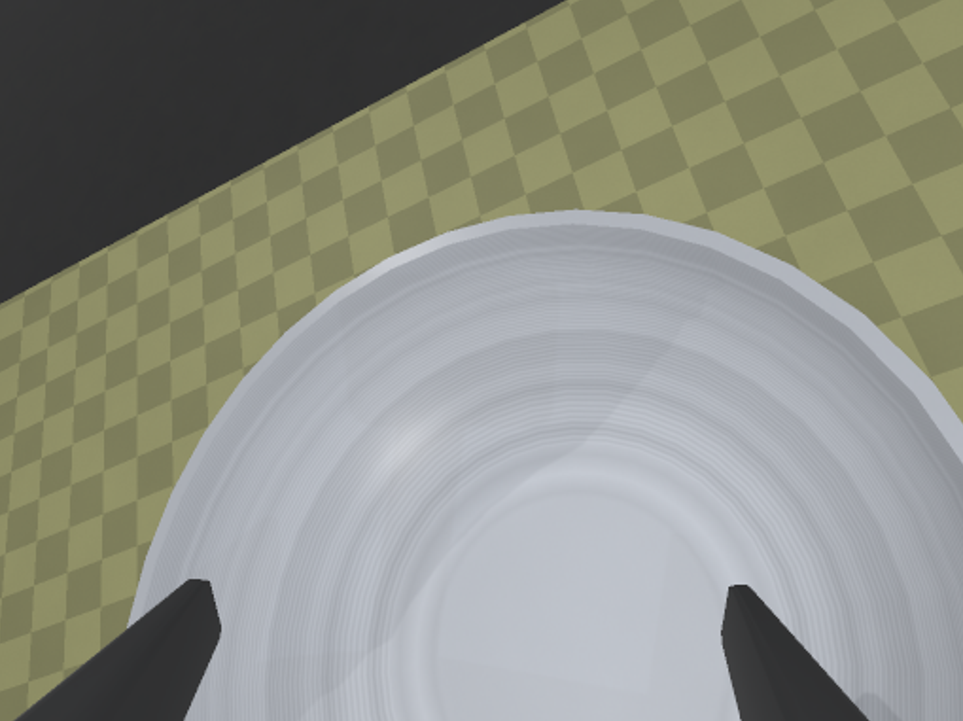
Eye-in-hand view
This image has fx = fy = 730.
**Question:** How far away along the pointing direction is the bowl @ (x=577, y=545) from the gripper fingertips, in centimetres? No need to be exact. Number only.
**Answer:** 4

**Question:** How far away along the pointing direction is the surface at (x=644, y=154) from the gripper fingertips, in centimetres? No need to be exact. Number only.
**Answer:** 11

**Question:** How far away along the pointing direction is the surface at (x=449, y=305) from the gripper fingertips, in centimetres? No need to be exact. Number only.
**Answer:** 6

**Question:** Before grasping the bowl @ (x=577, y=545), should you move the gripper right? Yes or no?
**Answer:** yes

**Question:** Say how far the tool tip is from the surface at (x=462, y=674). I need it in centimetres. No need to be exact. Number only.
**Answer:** 5

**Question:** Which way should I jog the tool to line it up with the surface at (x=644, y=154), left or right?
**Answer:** right

